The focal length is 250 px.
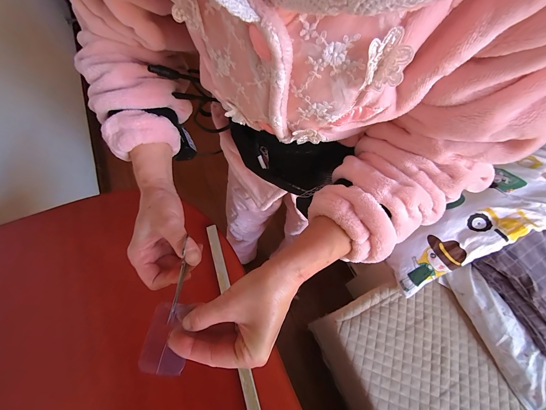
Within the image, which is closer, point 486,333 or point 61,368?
point 61,368

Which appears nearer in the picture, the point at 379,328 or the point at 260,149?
the point at 260,149

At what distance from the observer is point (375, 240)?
0.225 meters

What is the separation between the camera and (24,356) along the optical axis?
1.230ft

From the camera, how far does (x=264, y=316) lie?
205mm

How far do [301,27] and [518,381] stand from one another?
34.97 inches

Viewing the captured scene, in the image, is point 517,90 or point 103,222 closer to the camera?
point 517,90

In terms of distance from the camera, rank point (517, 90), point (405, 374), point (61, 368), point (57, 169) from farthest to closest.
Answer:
point (57, 169) → point (405, 374) → point (61, 368) → point (517, 90)

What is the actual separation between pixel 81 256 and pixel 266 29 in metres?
0.513

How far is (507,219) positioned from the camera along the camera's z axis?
64.5 cm

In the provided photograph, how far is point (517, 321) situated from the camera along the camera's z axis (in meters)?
0.611

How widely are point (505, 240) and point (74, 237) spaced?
3.199 ft

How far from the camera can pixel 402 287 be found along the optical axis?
0.682 meters

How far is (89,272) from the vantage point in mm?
449

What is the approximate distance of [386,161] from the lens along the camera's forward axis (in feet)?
0.813

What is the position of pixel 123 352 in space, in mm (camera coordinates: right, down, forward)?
(-239, 236, 393)

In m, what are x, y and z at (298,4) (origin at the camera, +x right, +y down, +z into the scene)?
(0.013, -0.103, 0.126)

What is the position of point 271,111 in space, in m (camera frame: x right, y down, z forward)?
(-0.001, -0.077, 0.202)

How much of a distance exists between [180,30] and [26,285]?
1.589ft

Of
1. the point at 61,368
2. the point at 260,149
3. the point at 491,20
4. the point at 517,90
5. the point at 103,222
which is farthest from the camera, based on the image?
the point at 103,222

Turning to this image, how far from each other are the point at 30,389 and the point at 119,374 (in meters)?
0.116

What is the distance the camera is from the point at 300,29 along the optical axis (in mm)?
148

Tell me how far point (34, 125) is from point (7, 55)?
0.283 metres
